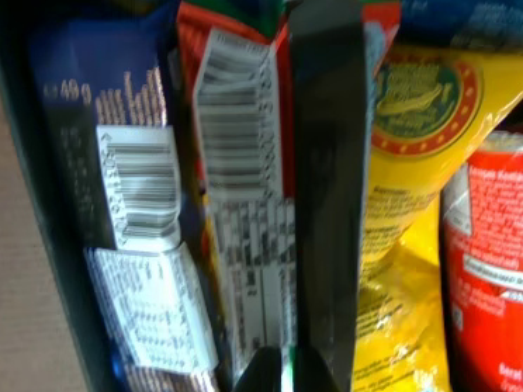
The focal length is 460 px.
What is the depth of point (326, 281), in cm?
9.3
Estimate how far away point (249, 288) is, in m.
0.098
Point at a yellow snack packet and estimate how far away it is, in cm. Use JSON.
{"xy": [452, 90], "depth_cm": 9.6}
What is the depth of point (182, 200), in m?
0.097
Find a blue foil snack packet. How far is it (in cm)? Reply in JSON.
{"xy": [101, 58], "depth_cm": 8.7}
